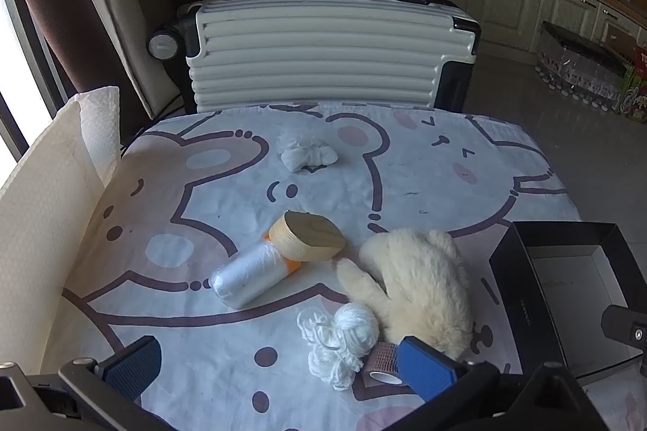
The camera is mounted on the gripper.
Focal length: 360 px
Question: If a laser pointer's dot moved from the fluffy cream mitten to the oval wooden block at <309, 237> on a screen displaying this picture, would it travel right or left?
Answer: left

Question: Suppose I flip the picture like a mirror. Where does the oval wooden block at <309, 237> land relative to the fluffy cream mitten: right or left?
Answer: right

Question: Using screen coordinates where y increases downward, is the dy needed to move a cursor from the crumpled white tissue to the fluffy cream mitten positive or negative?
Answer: positive

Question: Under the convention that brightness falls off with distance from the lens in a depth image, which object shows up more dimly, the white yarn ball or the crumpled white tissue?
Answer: the crumpled white tissue

